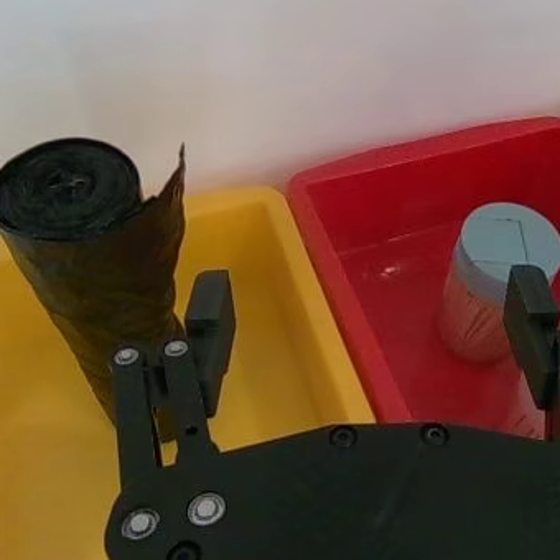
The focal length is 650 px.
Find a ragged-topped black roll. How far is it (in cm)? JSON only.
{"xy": [93, 246], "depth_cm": 19.9}
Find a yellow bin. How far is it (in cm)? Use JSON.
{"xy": [2, 452], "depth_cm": 31.6}
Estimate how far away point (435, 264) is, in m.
0.417
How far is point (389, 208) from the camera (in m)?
0.400
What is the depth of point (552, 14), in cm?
36.4
